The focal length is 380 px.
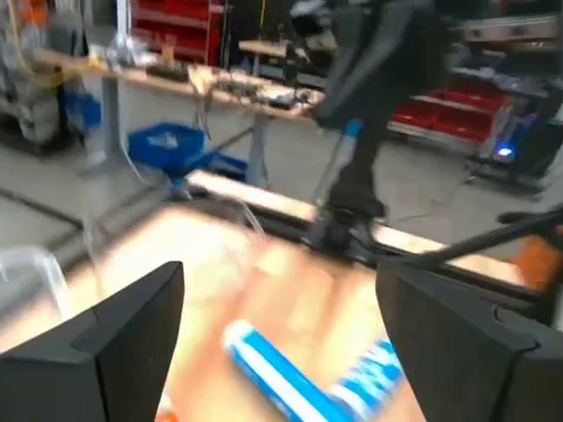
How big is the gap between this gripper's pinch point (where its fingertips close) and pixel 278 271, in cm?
58.3

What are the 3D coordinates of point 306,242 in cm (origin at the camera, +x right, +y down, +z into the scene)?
(4.7, 6.1, 75.4)

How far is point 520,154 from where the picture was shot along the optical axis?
3850mm

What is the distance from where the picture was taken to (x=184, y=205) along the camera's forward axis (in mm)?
827

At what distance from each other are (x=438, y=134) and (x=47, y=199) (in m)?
3.814

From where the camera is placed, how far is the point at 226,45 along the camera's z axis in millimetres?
4602

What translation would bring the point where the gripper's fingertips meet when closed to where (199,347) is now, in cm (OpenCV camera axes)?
(-11.1, 16.6, 39.5)

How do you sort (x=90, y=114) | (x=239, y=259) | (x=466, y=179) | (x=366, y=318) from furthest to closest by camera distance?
1. (x=466, y=179)
2. (x=90, y=114)
3. (x=239, y=259)
4. (x=366, y=318)

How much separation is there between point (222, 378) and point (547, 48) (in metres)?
0.447

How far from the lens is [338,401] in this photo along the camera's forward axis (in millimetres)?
432

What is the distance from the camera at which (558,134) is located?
367.1 centimetres

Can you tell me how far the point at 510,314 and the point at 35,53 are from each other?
2.974m

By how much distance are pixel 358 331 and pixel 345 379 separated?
0.134 metres

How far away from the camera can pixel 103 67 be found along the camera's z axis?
86.72 inches

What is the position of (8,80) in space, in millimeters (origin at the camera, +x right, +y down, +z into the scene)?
(-1918, -922, 2498)

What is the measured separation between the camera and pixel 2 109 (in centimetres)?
262.9

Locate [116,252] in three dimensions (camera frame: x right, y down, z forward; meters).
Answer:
(-0.292, 0.074, 0.648)

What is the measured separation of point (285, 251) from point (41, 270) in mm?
450

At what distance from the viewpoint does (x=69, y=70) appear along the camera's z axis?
230.5 centimetres

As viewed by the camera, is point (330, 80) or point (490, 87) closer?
point (330, 80)

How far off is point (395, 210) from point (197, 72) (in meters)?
1.804

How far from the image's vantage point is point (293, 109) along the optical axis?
2.023 meters

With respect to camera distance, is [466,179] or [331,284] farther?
[466,179]

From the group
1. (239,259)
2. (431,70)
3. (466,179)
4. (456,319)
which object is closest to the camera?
(456,319)

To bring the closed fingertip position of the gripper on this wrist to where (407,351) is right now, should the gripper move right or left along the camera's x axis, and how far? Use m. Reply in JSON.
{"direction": "right", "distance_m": 0.030}

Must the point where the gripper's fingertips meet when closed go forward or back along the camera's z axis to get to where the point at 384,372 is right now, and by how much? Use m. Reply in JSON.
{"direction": "forward", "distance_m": 0.362}

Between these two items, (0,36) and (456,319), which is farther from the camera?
(0,36)
